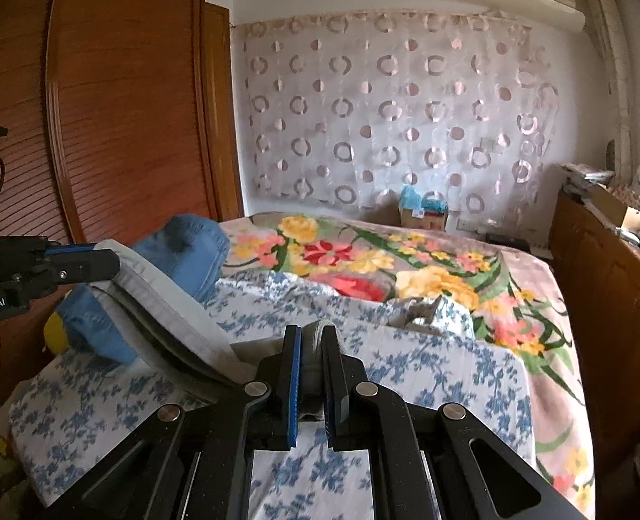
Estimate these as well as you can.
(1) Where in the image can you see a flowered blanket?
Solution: (426, 263)
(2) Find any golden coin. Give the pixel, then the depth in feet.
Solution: golden coin not found
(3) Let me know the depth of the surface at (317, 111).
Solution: ~6.5 feet
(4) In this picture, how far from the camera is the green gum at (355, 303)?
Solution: not in the image
